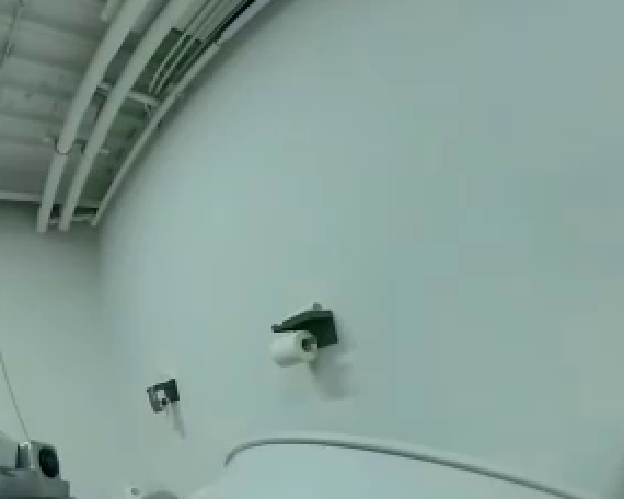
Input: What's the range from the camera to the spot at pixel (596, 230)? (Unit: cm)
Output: The depth is 51.6 centimeters.
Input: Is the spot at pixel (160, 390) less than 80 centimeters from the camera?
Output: No.
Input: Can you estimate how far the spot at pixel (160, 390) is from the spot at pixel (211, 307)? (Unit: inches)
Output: Straight line: 24.3 inches.
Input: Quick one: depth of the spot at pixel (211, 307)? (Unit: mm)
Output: The spot at pixel (211, 307) sits about 1391 millimeters away.
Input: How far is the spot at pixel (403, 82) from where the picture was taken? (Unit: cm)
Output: It's about 91.0 centimeters away.
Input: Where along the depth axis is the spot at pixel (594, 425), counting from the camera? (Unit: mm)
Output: The spot at pixel (594, 425) sits about 431 millimeters away.
